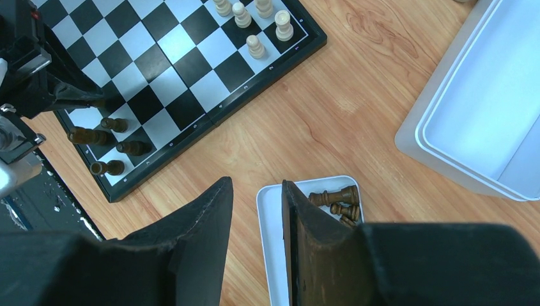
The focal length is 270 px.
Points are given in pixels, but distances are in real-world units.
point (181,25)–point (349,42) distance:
7 inches
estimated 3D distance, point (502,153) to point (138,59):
15 inches
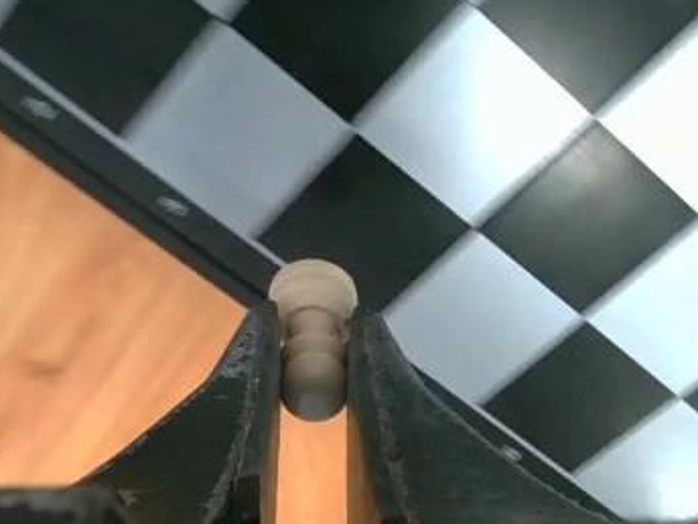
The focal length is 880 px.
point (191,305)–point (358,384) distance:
4 inches
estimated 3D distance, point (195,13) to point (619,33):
3 inches
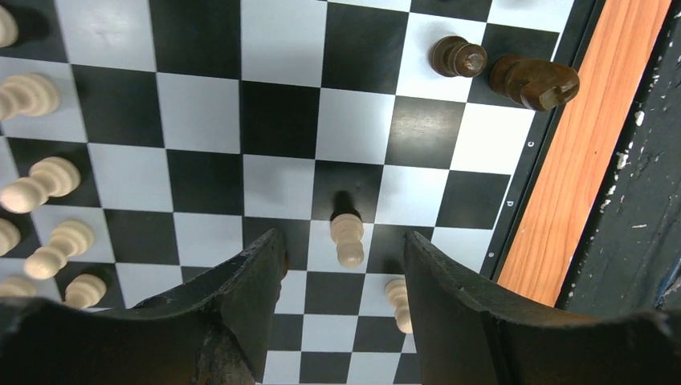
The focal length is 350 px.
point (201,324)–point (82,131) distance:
5 inches
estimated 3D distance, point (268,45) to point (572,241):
8 inches
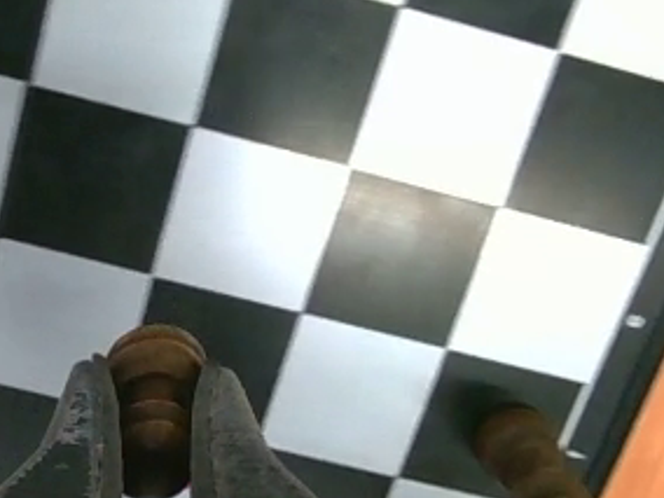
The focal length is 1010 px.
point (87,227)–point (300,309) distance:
2 inches
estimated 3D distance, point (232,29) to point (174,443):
4 inches
